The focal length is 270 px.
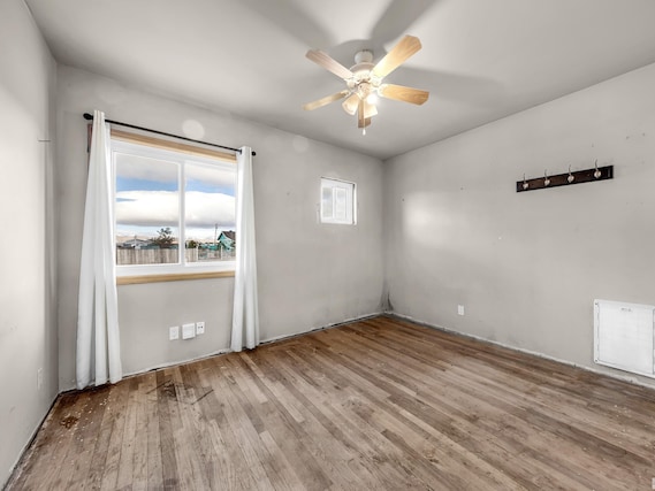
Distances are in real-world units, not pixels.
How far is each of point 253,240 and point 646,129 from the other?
12.3 feet

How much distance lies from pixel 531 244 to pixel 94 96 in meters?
4.46

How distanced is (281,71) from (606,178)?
120 inches

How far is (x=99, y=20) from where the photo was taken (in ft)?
5.90

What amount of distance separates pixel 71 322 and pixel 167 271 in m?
0.78

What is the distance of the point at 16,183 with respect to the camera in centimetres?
160

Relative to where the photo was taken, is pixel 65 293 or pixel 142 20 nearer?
pixel 142 20

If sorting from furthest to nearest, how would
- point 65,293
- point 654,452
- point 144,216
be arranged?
point 144,216, point 65,293, point 654,452

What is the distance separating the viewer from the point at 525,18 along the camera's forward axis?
175 cm

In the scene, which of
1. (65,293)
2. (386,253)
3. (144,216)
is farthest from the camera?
(386,253)

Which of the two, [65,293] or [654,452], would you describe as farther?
[65,293]

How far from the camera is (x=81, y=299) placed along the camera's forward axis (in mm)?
2232

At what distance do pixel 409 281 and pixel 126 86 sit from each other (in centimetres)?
415

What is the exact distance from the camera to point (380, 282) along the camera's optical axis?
185 inches

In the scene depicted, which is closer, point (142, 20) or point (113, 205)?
point (142, 20)

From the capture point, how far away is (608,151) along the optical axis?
2452 mm

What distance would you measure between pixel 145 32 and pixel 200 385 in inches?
107

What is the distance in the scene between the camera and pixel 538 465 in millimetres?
1480

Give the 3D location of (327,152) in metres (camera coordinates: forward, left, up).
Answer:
(3.99, -0.01, 1.36)

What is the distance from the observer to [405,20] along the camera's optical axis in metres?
1.75

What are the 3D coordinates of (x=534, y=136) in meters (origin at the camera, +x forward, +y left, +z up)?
(2.91, -2.24, 1.18)

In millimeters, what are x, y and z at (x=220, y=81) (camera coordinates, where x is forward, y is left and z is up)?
(2439, 945, 1460)

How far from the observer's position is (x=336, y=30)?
1843 millimetres
